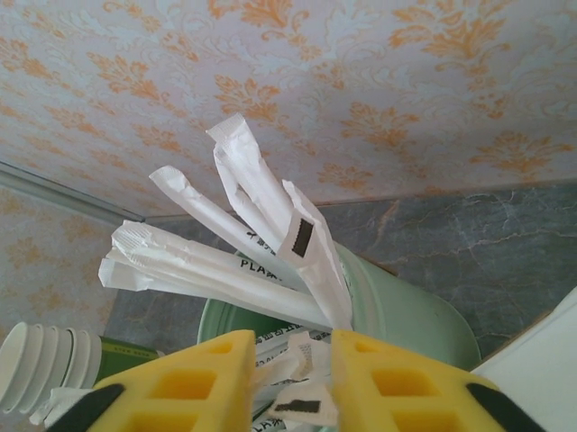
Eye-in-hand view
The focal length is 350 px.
**whether point (x=370, y=44) is farther from the viewer than point (x=423, y=375)**
Yes

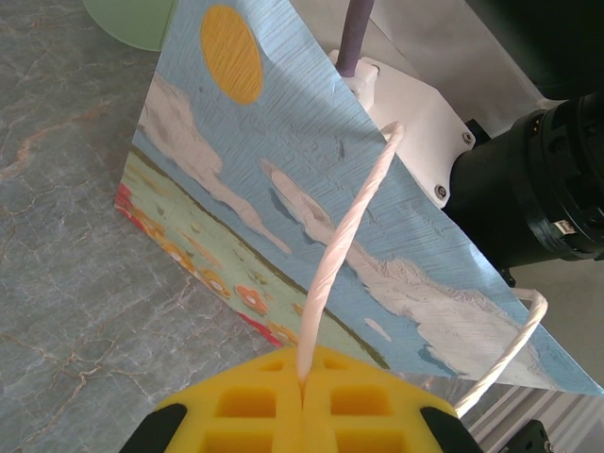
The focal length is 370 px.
**whether point (x=508, y=175) is farther from the viewer than point (x=398, y=412)**
Yes

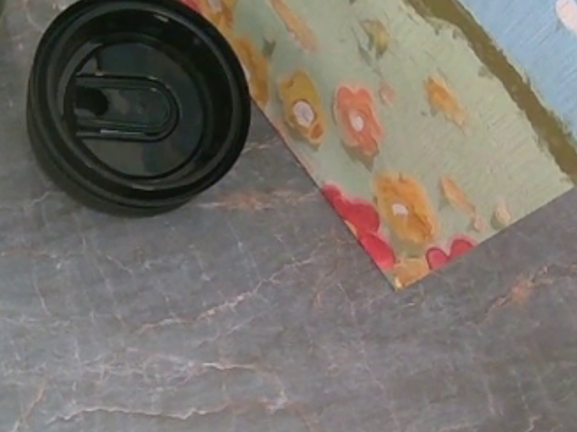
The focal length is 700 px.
**whether point (x=554, y=378) is farther from the viewer than point (x=124, y=198)**
Yes

